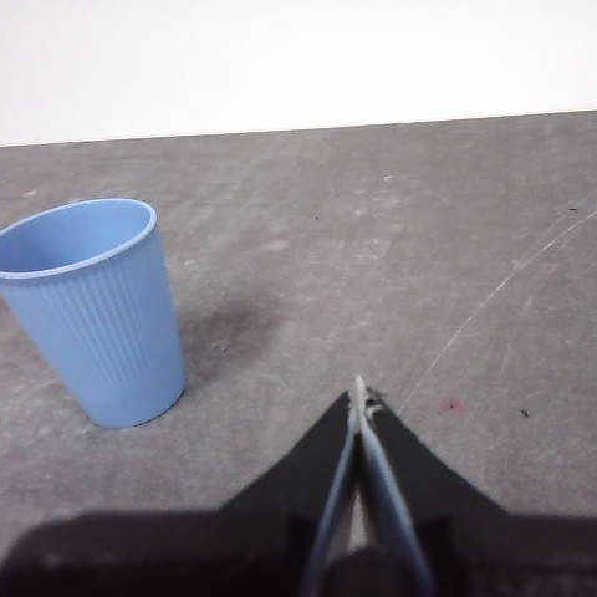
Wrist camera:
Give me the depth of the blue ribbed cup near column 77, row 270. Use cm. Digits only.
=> 25
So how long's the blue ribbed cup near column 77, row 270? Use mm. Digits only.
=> 120
